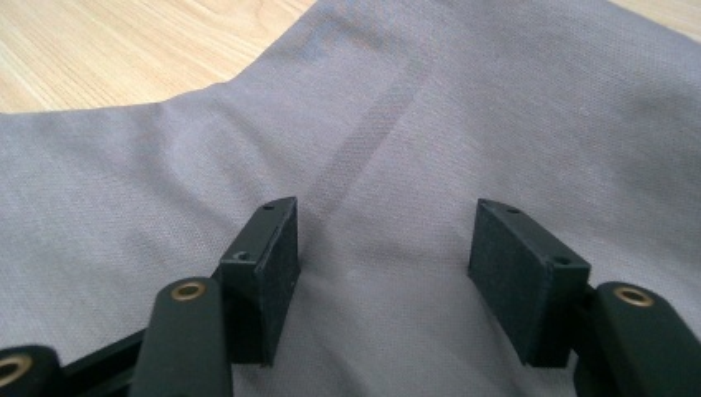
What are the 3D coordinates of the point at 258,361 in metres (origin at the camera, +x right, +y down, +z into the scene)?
(-0.018, 0.033, 0.072)

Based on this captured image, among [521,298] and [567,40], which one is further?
[567,40]

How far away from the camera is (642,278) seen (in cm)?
9.7

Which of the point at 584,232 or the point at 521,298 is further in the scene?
the point at 584,232

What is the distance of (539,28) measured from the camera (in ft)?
0.47

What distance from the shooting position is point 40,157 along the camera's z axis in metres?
0.13

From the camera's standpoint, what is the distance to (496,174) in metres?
0.12

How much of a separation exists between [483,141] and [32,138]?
168 millimetres

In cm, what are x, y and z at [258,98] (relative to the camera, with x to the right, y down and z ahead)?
(-3.8, -4.2, 14.9)

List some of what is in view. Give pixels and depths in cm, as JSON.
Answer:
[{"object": "fabric", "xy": [397, 124], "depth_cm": 13.2}]

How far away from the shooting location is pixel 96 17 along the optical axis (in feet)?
0.61

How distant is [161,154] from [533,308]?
0.13 m

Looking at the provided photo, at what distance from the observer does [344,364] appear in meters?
0.09

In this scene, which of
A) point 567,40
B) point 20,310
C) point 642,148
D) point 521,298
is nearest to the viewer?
point 521,298

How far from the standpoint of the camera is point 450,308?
0.314 feet

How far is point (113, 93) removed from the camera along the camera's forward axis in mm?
157

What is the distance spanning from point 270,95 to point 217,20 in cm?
6.8
